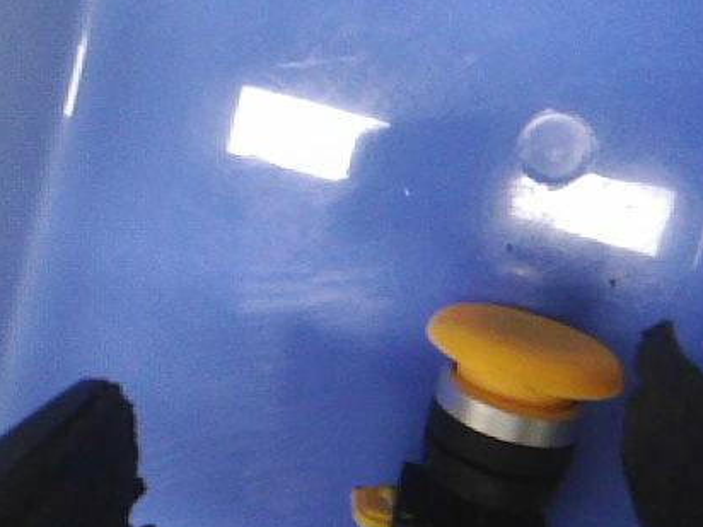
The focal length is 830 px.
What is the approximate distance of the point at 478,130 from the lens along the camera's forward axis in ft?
0.606

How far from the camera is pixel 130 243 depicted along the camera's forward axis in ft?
0.652

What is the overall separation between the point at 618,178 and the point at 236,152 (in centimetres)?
8.6

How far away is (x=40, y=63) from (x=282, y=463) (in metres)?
0.106

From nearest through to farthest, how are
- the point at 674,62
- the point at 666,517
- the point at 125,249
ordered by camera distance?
the point at 666,517 → the point at 674,62 → the point at 125,249

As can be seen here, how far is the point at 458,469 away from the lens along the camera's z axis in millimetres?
165

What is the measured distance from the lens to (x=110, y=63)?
0.639 ft

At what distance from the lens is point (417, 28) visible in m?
0.184

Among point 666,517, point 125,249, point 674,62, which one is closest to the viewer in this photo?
point 666,517

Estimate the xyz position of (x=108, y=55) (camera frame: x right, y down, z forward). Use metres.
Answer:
(-0.056, -0.048, 0.194)

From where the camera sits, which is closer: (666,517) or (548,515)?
(666,517)

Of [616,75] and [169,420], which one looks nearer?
[616,75]

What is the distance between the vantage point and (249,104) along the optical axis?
191 millimetres

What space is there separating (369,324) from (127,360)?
0.192 feet

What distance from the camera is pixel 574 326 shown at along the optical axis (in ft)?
0.611

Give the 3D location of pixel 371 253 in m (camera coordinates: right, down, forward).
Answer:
(0.005, -0.002, 0.191)

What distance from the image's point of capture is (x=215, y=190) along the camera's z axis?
0.194 m

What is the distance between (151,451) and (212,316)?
0.118 feet

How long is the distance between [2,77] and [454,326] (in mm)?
109

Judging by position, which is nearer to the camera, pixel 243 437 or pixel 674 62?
pixel 674 62

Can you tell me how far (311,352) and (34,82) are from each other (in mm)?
86

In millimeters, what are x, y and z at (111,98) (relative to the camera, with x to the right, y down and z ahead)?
(-55, -38, 195)

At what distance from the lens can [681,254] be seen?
0.593ft
